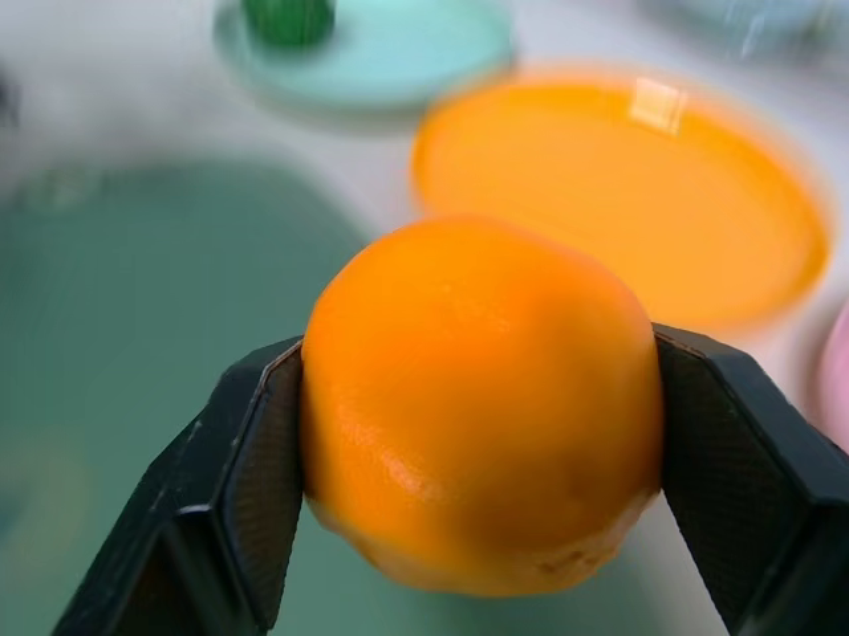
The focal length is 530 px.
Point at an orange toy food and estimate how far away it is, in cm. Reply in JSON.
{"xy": [482, 418], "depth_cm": 7.1}
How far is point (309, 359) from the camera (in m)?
0.083
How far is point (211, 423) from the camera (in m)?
0.066
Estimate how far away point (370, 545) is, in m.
0.076
